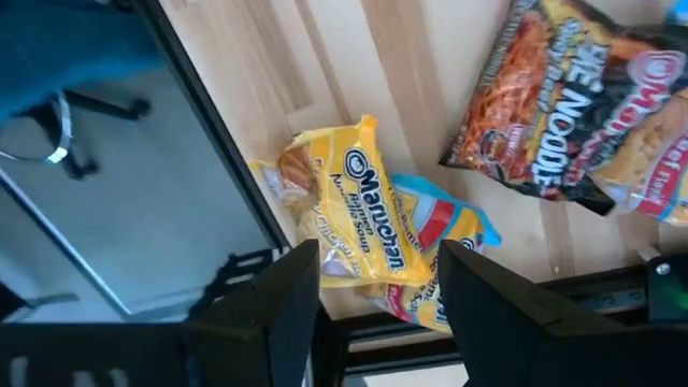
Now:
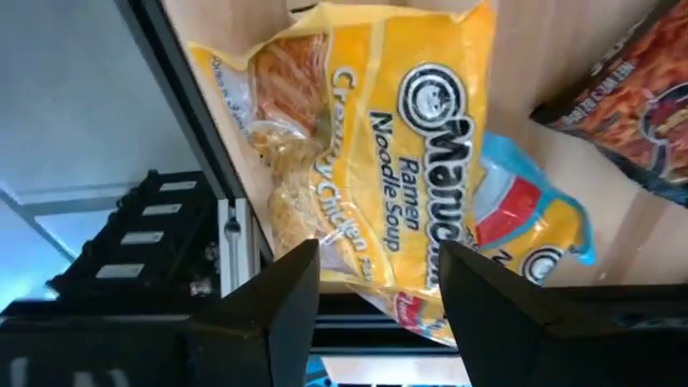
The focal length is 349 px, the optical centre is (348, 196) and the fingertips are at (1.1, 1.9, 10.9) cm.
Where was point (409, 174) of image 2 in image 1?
[356, 202]
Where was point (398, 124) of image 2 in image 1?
[344, 177]
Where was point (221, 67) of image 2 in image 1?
[264, 168]
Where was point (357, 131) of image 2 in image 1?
[327, 185]
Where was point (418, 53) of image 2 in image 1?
[347, 144]
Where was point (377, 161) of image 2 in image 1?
[342, 199]
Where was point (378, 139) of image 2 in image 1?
[338, 187]
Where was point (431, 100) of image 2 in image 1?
[356, 163]
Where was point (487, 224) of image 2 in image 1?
[426, 229]
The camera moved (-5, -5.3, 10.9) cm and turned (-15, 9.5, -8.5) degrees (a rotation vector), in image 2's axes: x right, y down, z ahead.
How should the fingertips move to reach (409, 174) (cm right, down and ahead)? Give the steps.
Same point in image 1: (356, 202)
Lens distortion: small
Corrected for the turn = (356, 202) rotated by (15, -9.5, 8.5) degrees = (303, 105)
Parallax in x = 303 - 409 = -106 px
Pixels from centre = 303 - 348 = -45 px
Depth = (focal length * move right - pixels from centre * move ahead) / parallax = (349 * (-5) - (-45) * 10.9) / (-106) = (-1745 - (-490.5)) / (-106) = -1254.5 / (-106) = 11.8 cm
Right of the camera = (x - centre x) * depth / focal length = (409 - 348) * 11.8 / 349 = 2.1 cm
Down from the camera = (y - centre y) * depth / focal length = (174 - 196) * 11.8 / 349 = -0.7 cm
From the fingertips = (right, down, depth) - fingertips = (2.1, -0.7, 11.8) - (1.1, 1.9, 10.9) = (1.0, -2.6, 0.9) cm
Between the fingers? no
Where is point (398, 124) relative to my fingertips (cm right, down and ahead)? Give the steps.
Same point in image 1: (344, 177)
Lens distortion: small
Corrected for the turn = (344, 177) rotated by (15, -9.5, 8.5) degrees = (294, 76)
Parallax in x = 294 - 398 = -104 px
Pixels from centre = 294 - 348 = -54 px
Depth = (focal length * move right - pixels from centre * move ahead) / parallax = (349 * (-5) - (-54) * 10.9) / (-104) = (-1745 - (-588.6)) / (-104) = -1156.4 / (-104) = 11.1 cm
Right of the camera = (x - centre x) * depth / focal length = (398 - 348) * 11.1 / 349 = 1.6 cm
Down from the camera = (y - centre y) * depth / focal length = (124 - 196) * 11.1 / 349 = -2.3 cm
From the fingertips = (right, down, depth) - fingertips = (1.6, -2.3, 11.1) - (1.1, 1.9, 10.9) = (0.5, -4.2, 0.2) cm
Between the fingers? no
